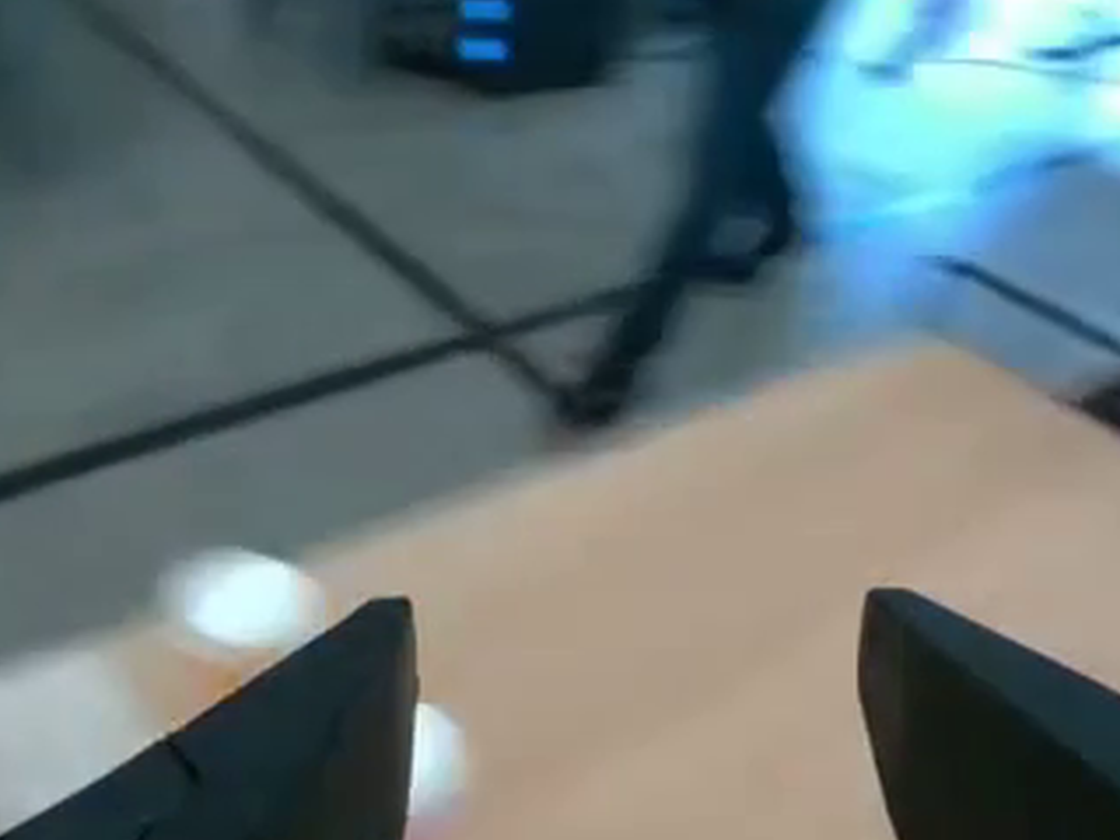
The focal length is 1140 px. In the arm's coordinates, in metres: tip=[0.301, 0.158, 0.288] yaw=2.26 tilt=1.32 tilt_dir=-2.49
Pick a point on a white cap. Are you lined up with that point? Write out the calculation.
White cap: at (236, 596)
Spot straight below the gripper: below the picture
Offset right in the picture ≈ -0.063 m
Offset up in the picture ≈ 0.101 m
Picture right, in the arm's axes = (cos(yaw), sin(yaw)) = (cos(2.26), sin(2.26)) = (-0.636, 0.772)
Picture up, in the arm's axes = (-sin(yaw), cos(yaw)) = (-0.772, -0.636)
Move = offset right × picture right + offset up × picture up = -0.063 × (-0.636, 0.772) + 0.101 × (-0.772, -0.636) = (-0.038, -0.113) m
Goal = tip + move = (0.301, 0.158) + (-0.038, -0.113) = (0.263, 0.045) m
Length of the move = √((-0.038)² + (-0.113)²) = 0.119 m
Lined up (within 0.02 m)? 0.119 ≥ 0.02, so no
